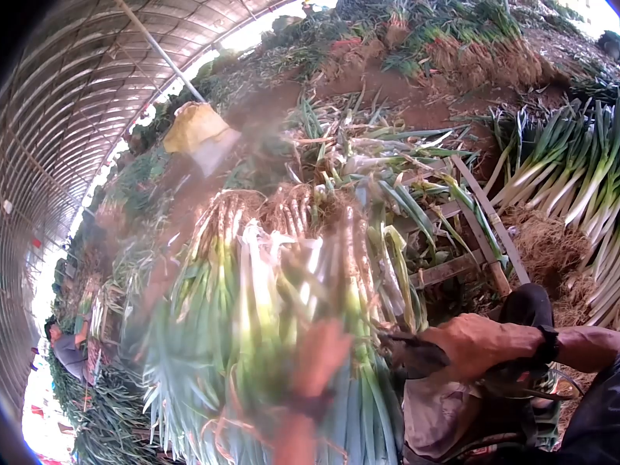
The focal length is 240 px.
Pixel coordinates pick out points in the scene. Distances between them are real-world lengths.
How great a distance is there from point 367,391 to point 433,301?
49.3 cm

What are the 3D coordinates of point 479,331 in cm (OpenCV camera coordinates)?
(21.7, 12.8, 23.2)

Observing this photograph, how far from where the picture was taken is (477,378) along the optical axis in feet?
0.752

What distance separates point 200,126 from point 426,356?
1919 millimetres

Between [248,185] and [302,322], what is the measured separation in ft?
3.094

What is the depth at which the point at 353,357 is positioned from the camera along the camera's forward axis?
1.391 ft

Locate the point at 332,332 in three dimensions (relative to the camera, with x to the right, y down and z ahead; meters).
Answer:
(0.036, 0.165, 0.372)

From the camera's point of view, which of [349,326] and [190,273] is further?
[190,273]

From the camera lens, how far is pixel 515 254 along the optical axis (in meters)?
0.433

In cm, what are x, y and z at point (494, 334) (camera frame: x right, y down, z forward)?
(23.5, 13.1, 21.7)

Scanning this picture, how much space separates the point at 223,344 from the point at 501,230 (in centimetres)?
74.9

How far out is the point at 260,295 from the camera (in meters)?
0.516

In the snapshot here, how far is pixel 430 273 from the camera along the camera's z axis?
551mm

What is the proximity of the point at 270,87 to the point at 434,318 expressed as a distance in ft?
9.486

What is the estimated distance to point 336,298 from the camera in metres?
0.541

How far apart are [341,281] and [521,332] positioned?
0.409 meters

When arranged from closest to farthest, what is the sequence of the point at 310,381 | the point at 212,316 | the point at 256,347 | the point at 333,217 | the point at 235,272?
the point at 310,381 < the point at 256,347 < the point at 212,316 < the point at 235,272 < the point at 333,217

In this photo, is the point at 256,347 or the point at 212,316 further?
the point at 212,316

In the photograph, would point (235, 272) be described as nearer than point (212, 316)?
No

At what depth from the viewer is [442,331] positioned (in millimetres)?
256

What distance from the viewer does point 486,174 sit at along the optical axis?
802 millimetres

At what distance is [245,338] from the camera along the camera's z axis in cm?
46.2

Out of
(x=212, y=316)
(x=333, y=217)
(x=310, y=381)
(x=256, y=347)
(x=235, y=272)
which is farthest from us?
(x=333, y=217)
